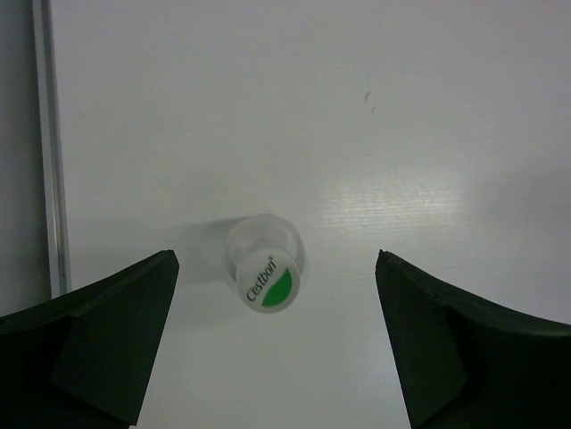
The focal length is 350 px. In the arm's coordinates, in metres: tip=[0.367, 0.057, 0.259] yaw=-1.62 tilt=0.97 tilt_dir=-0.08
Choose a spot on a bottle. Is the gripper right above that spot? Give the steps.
Bottle: at (264, 255)
Spot straight below the gripper: (272, 257)
Error right in the picture ≈ -0.004 m
Error up in the picture ≈ 0.001 m
Picture right, in the arm's axes = (cos(yaw), sin(yaw)) = (cos(-1.62), sin(-1.62)) = (-0.049, -0.999)
Picture up, in the arm's axes = (-sin(yaw), cos(yaw)) = (0.999, -0.049)
Move = error right × picture right + error up × picture up = -0.004 × (-0.049, -0.999) + 0.001 × (0.999, -0.049) = (0.001, 0.004) m
New position = tip + move = (0.367, 0.057) + (0.001, 0.004) = (0.368, 0.061) m
Distance to move = √(0.001² + 0.004²) = 0.004 m
Lined up (within 0.02 m)? 0.004 < 0.02, so yes
